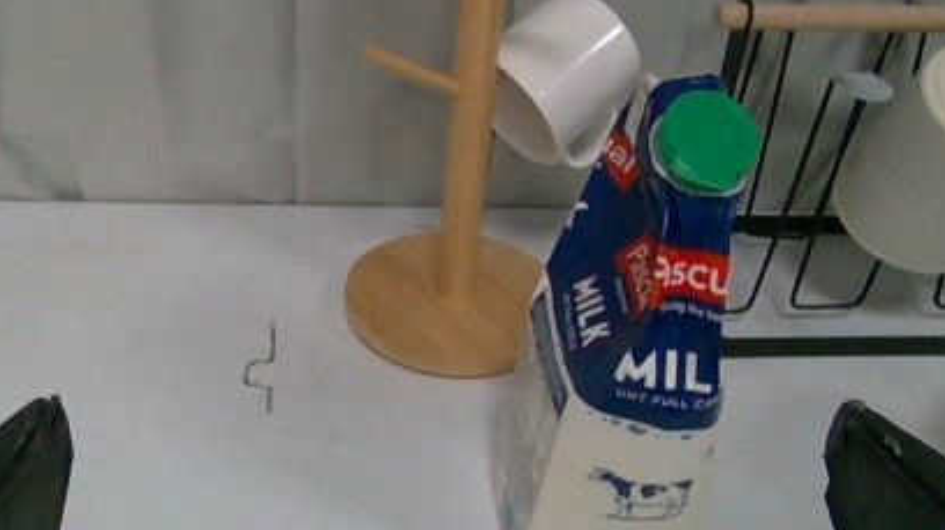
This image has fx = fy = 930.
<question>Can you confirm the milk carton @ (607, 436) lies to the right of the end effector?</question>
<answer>Yes.</answer>
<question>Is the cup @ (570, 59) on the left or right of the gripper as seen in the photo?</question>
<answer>Right.</answer>
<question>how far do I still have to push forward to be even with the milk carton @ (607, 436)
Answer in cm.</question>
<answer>15.3 cm.</answer>
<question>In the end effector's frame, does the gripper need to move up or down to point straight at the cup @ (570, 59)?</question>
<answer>Down.</answer>
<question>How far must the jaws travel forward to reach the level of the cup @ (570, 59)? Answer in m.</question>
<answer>0.356 m.</answer>
